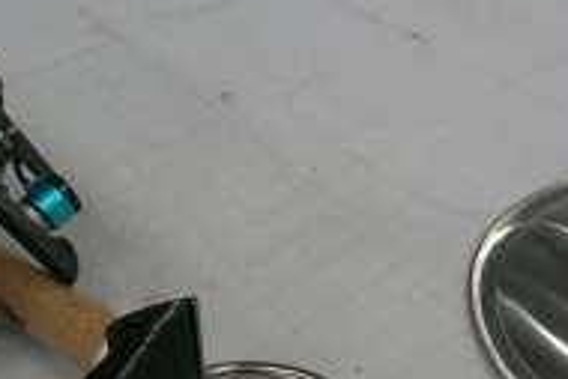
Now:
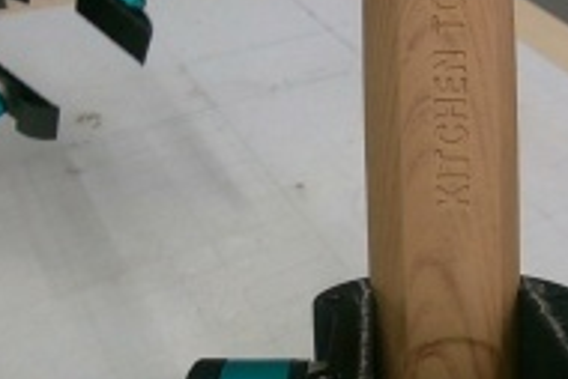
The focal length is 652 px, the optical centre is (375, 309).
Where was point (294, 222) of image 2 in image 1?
[223, 129]
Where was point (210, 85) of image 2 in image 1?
[115, 20]
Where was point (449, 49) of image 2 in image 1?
out of view
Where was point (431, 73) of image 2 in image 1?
out of view
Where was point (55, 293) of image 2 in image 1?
out of view
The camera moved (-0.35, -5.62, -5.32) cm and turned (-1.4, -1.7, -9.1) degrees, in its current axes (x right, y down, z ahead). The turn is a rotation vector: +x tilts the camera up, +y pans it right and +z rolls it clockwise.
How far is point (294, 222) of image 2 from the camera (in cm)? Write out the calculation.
Match in image 1: (223, 129)
Lens distortion: small
Corrected for the turn = (223, 129) rotated by (1.4, 1.7, 9.1) degrees = (274, 93)
Shift in y = 93 − 222 = -129 px
Pixels from centre = 93 − 309 = -216 px
Depth = (focal length × move down − pixels from centre × move ahead) / shift = (652 × (-5.62) − (-216) × (-5.32)) / (-129) = (-3664.24 − 1149.12) / (-129) = -4813.36 / (-129) = 37.3 cm
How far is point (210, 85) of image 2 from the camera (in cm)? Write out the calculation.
Match in image 1: (115, 20)
Lens distortion: small
Corrected for the turn = (115, 20) rotated by (1.4, 1.7, 9.1) degrees = (184, -32)
Shift in y = -32 − 85 = -117 px
Pixels from centre = -32 − 309 = -341 px
Depth = (focal length × move down − pixels from centre × move ahead) / shift = (652 × (-5.62) − (-341) × (-5.32)) / (-117) = (-3664.24 − 1814.12) / (-117) = -5478.36 / (-117) = 46.8 cm
